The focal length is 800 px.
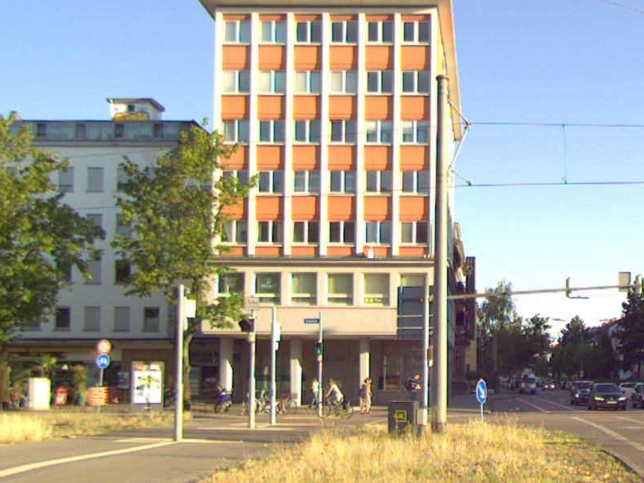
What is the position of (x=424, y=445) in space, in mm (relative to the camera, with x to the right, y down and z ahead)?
(1689, 3247, 12976)

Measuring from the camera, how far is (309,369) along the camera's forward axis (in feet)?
171

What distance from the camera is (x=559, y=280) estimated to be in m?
36.2

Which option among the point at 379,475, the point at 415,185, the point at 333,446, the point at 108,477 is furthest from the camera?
the point at 415,185

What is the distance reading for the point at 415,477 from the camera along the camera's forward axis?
364 inches

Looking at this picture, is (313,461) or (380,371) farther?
(380,371)

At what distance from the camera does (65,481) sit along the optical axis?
996 cm

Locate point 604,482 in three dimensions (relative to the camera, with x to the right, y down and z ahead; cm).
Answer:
(323, 265, 859)

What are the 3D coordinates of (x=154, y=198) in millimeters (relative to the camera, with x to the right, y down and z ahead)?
(-8894, -2132, 46854)

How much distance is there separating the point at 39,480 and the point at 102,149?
160 feet

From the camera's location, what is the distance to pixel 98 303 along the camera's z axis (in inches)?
2193

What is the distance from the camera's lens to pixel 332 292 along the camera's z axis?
152ft

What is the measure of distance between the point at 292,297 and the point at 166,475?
118 feet

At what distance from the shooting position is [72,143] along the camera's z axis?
57642mm

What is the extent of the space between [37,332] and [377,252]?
2458 cm

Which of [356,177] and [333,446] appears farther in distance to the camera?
[356,177]

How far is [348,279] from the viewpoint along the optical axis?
46.3 metres

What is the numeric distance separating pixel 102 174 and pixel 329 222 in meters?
16.4

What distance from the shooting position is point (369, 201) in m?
46.6

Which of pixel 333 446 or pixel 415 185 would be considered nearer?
pixel 333 446

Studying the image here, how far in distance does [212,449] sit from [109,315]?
1720 inches

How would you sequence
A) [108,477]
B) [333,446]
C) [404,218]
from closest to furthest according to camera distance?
1. [108,477]
2. [333,446]
3. [404,218]

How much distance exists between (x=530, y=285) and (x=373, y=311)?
11329 mm
